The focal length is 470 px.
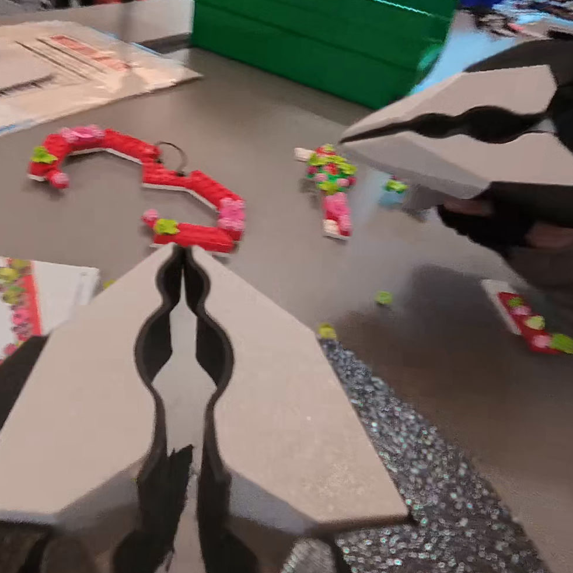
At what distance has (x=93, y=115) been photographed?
0.386 metres

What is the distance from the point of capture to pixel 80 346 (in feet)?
0.283

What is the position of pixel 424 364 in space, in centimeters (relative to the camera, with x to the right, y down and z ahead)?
(6.8, 4.2, 27.3)

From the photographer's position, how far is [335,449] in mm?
76

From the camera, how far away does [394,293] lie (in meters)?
0.315

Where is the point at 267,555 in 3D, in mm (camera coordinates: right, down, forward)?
(-4, 42, 73)

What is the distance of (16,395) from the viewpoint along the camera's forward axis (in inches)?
2.87

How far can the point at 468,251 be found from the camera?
0.385 metres

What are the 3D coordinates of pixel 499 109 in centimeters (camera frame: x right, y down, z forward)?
(9.1, -8.0, 24.4)

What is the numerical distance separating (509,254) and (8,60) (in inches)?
18.02

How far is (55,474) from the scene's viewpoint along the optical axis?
0.062 metres

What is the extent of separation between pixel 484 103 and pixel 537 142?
0.029 m

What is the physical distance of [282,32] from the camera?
1.844 feet

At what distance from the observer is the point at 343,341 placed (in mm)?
266
